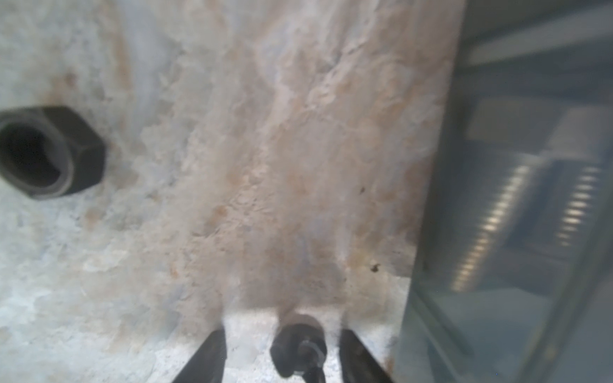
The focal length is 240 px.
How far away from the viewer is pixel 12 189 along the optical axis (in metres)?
0.063

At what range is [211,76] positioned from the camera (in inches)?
2.45

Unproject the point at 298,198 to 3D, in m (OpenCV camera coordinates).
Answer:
(-0.003, 0.002, 0.076)

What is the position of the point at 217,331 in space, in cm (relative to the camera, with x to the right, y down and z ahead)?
(-3.5, 5.1, 8.6)

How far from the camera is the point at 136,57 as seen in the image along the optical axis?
0.058 m

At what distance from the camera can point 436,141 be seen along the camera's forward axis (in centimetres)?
7.6

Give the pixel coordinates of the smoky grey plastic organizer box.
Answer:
(541, 166)

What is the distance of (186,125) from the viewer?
65 mm

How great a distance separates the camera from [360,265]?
8.7cm

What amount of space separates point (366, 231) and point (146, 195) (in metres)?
0.073

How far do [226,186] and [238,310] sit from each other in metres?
0.047

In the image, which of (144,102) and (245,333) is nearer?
(144,102)

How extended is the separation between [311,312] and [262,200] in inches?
1.88

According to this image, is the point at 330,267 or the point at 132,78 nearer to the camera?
the point at 132,78

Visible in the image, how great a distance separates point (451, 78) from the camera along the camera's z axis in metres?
0.070

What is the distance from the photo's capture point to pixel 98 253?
72 millimetres

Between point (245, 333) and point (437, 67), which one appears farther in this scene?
point (245, 333)

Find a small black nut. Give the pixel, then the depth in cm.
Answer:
(82, 151), 5.4 cm
